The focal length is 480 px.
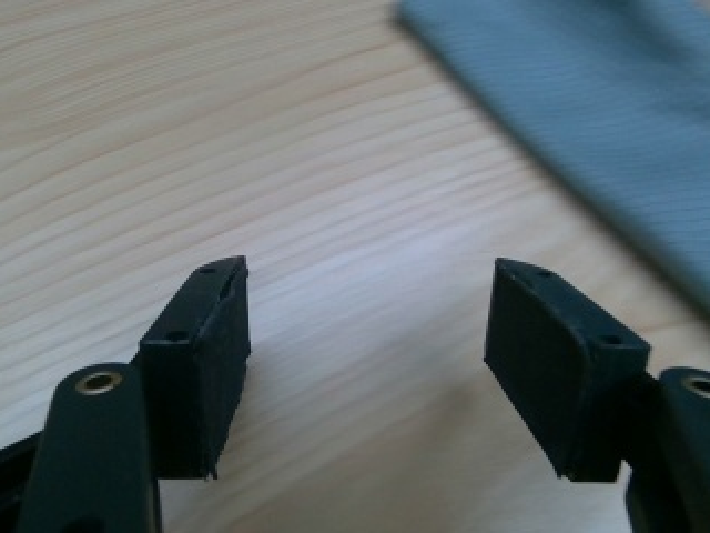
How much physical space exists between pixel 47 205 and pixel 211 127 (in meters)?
0.053

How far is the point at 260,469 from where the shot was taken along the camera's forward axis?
99 millimetres

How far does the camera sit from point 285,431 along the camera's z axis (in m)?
0.104

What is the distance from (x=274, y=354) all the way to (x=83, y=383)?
5.3 cm

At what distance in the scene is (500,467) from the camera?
0.106 meters

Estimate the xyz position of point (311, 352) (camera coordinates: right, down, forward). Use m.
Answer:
(-0.010, 0.020, 0.114)

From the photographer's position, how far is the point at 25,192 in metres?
0.127

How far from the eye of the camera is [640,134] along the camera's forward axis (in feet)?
0.554

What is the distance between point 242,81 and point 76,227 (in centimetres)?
7.5

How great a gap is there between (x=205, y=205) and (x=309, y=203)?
0.096 ft

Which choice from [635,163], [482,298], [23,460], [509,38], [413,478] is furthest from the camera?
[509,38]

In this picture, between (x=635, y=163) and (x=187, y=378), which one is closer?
(x=187, y=378)

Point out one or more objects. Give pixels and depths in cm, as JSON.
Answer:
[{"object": "cloth", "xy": [629, 109], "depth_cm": 17.5}]

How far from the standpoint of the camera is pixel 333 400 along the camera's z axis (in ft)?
0.357

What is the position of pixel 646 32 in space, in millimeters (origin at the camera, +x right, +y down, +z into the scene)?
(112, -90, 192)

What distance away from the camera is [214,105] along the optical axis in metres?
0.154

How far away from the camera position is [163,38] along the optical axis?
0.169m

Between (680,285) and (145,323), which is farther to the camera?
(680,285)
